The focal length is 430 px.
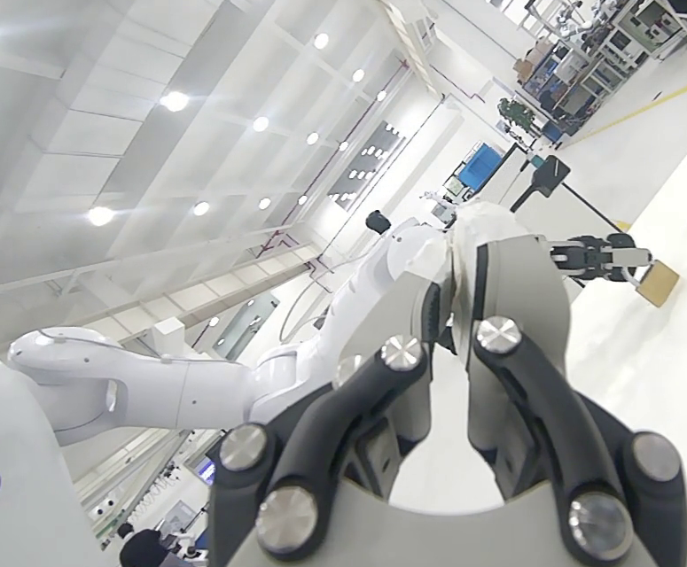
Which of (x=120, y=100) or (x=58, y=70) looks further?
(x=120, y=100)

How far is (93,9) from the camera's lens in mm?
3079

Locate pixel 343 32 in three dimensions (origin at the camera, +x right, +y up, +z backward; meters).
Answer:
(-0.025, 3.288, -5.297)

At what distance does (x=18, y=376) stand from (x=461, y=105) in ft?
22.111

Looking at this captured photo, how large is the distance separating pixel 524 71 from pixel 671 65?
6.515ft

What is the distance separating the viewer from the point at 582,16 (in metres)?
5.385

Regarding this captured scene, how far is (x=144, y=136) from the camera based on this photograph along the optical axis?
14.271 ft

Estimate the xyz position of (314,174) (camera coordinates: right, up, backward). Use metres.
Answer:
(-0.459, 1.781, -7.021)

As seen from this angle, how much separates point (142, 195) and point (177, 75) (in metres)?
1.416

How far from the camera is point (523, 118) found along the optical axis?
19.495 feet

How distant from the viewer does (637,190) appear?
9.000ft

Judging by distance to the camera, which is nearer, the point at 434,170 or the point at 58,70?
the point at 58,70

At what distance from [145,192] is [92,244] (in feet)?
2.580

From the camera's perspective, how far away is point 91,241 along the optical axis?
15.985 ft

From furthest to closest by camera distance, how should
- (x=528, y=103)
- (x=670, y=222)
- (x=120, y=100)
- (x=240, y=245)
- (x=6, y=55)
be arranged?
1. (x=240, y=245)
2. (x=528, y=103)
3. (x=120, y=100)
4. (x=6, y=55)
5. (x=670, y=222)

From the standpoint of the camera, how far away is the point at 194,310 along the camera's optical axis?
660.6 cm

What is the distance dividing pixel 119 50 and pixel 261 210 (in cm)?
377.1

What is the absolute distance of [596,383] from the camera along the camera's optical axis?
45.8 centimetres

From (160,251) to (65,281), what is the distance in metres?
1.155

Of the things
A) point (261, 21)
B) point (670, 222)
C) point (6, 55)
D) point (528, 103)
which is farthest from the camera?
point (528, 103)

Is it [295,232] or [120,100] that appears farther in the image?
[295,232]

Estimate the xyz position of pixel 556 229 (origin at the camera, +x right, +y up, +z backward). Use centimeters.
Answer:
(129.3, 32.2, -239.1)

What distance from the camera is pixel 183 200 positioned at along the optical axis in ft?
18.055
